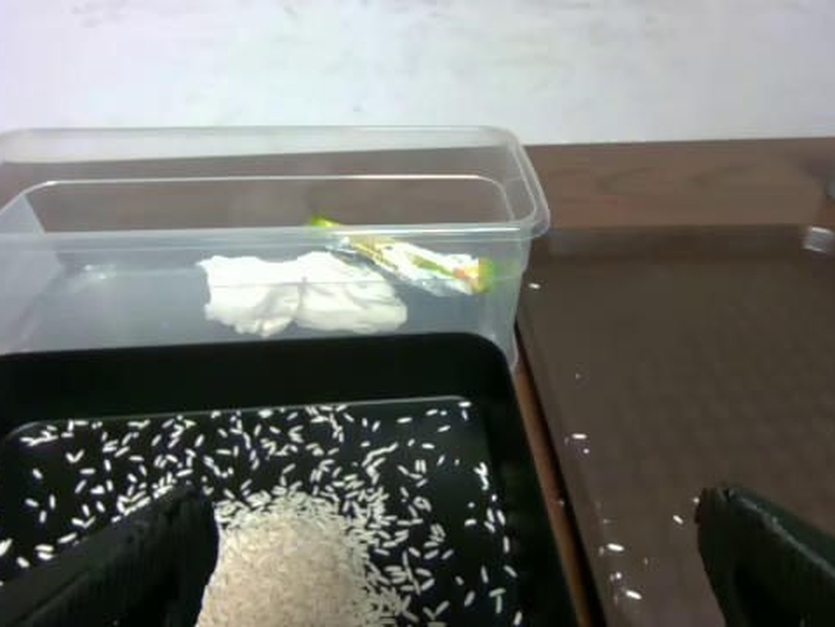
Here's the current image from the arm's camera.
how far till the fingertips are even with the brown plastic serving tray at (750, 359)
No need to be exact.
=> About 9 in, forward only.
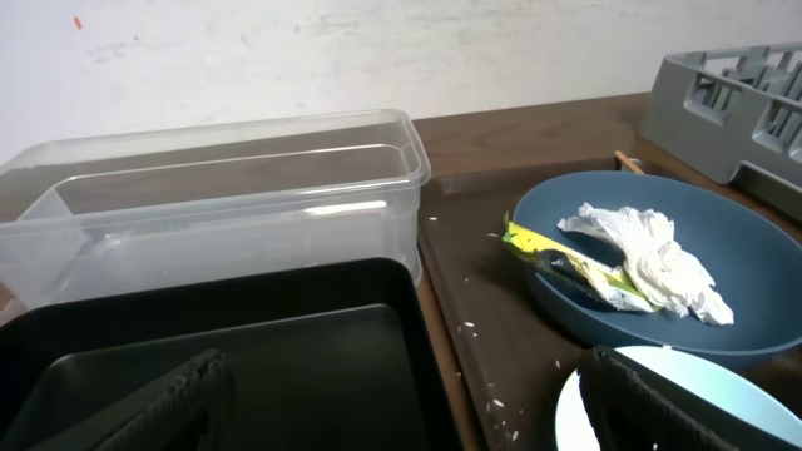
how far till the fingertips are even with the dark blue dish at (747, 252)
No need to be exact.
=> About 8 in, forward only.
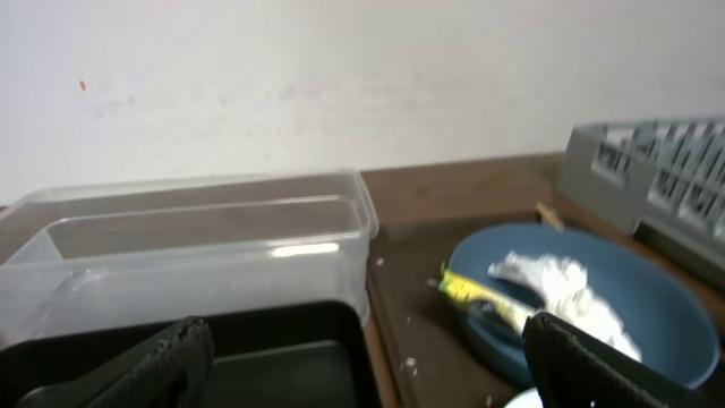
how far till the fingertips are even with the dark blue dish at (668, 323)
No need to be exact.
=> About 6 in, forward only.
